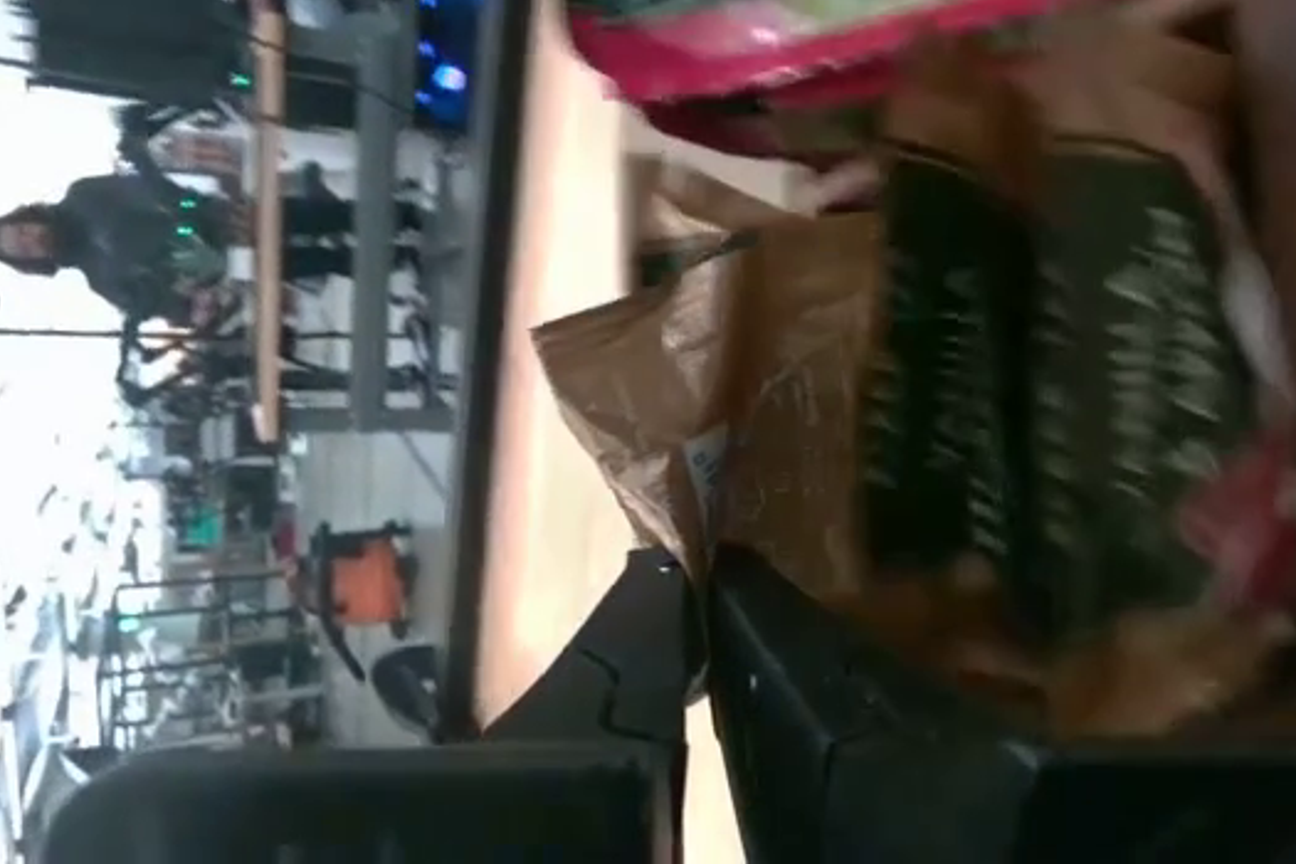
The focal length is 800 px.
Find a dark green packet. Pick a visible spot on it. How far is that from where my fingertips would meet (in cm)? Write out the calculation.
Where the fingertips would meet: at (683, 567), depth ≈ 11.0 cm
Dark green packet: at (1149, 418), depth ≈ 10.5 cm
Forward = object depth - fingertip depth = 10.5 - 11.0 = -0.5 cm
Right of the fingertips ≈ 6.1 cm
Down from the fingertips ≈ -2.0 cm
Distance = sqrt(forward^2 + right^2 + down^2) = sqrt((-0.5)^2 + 6.1^2 + (-2.0)^2) = 6.4 cm
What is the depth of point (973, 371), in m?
0.109
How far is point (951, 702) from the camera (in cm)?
6.3
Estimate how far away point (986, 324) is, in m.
0.109
